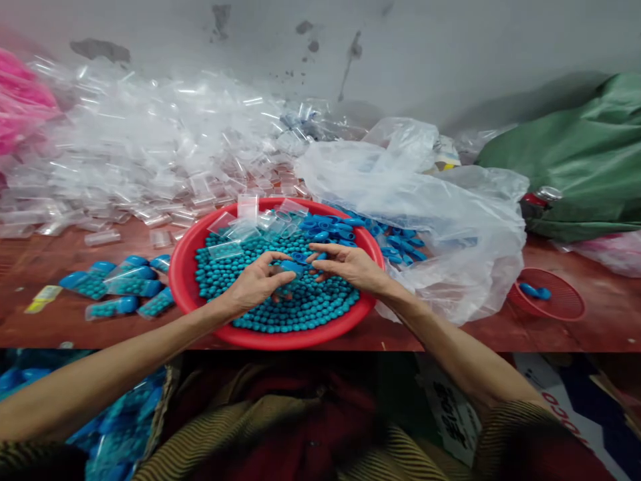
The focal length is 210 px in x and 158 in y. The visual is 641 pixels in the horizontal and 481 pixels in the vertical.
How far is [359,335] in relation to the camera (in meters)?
0.389

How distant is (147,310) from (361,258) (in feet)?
1.237

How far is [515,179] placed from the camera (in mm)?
452

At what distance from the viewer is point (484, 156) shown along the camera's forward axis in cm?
67.8

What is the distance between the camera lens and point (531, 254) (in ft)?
2.040

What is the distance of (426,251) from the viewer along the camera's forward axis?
535 millimetres

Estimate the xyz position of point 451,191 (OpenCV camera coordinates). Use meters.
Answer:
(0.194, -0.097, 0.337)

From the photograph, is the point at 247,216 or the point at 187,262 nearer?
the point at 187,262

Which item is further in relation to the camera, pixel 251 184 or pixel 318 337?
pixel 251 184

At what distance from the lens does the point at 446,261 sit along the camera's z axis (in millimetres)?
455

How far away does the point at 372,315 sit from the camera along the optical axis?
0.423 m

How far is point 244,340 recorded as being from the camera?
250 mm

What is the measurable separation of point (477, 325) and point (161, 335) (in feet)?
1.778

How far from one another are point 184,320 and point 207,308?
0.085ft

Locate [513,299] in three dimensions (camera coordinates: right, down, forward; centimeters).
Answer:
(41.9, 17.1, 50.2)

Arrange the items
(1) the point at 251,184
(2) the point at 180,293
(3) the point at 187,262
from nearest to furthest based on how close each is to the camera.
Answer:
(2) the point at 180,293
(3) the point at 187,262
(1) the point at 251,184

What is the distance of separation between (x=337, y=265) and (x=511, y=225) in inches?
11.63

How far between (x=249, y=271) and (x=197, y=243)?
5.62 inches

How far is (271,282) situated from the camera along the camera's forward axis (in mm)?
259

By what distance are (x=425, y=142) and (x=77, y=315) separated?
751 millimetres

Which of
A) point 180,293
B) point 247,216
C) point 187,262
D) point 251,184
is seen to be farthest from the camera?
point 251,184

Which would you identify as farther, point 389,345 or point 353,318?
point 389,345

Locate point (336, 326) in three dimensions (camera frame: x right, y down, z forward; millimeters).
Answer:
(20, 155, 289)
